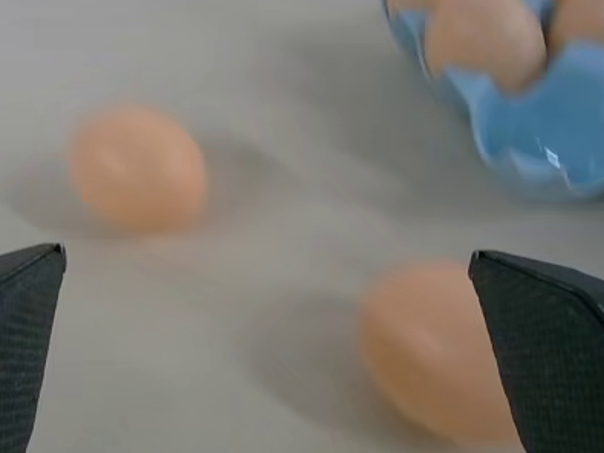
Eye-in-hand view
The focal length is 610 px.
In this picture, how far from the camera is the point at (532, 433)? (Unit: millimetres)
87 millimetres, roughly.
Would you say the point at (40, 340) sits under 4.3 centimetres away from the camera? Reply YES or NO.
NO.
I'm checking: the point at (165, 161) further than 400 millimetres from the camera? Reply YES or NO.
NO.
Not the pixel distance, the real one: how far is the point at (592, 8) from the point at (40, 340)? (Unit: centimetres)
approx 23.1 centimetres
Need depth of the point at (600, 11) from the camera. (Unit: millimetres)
Looks like 236 millimetres.
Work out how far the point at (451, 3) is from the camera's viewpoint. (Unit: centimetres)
Approximately 24.3 centimetres.
